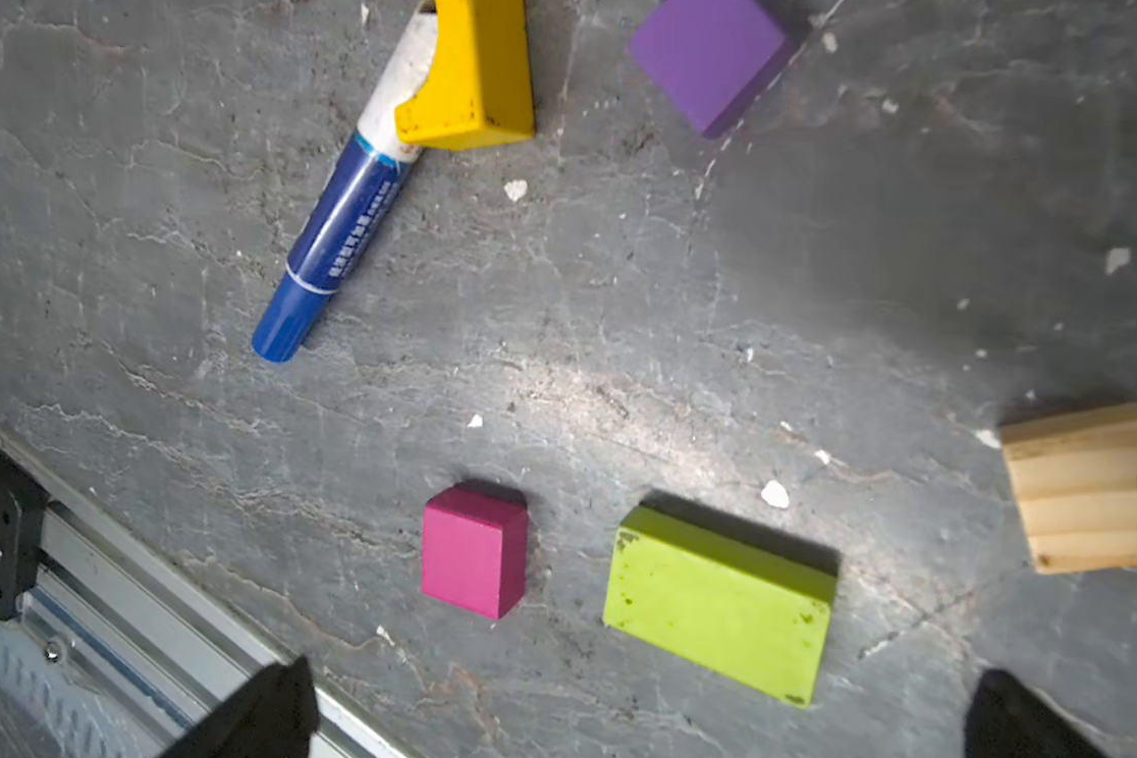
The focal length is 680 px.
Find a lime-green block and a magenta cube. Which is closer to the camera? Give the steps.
Lime-green block: at (717, 606), depth ≈ 18.3 cm
Magenta cube: at (476, 552), depth ≈ 21.0 cm
Compare the depths: 18.3 < 21.0
Closer to the camera: lime-green block
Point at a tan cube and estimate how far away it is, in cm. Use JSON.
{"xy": [1094, 490], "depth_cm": 14.7}
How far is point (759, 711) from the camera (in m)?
0.198
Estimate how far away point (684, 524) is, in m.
0.195
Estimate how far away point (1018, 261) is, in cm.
16.0
